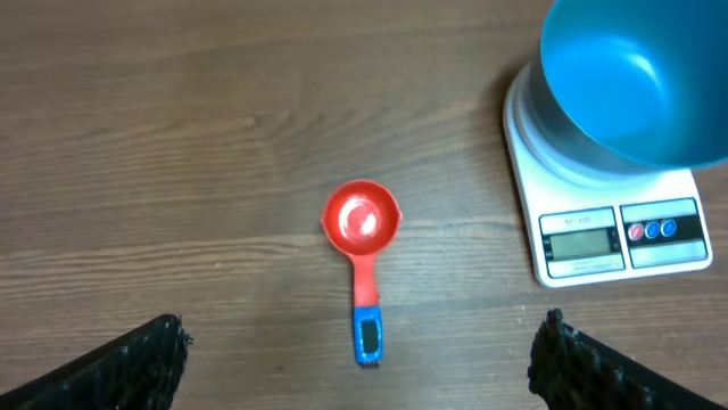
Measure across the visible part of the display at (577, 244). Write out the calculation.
True size ≈ 5.0 cm
Opposite edges: (552, 247), (609, 241)
Size in the image = √((609 - 552)² + (247 - 241)²) = 57 px
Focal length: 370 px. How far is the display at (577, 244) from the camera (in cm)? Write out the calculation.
Distance = focal length · true size / size in the image = 370 · 5.0 / 57 = 32.5 cm
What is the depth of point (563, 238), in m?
0.316
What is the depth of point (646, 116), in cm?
32.3
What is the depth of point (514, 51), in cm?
38.6
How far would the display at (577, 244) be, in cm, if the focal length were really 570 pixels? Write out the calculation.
Distance = focal length · true size / size in the image = 570 · 5.0 / 57 = 50.0 cm
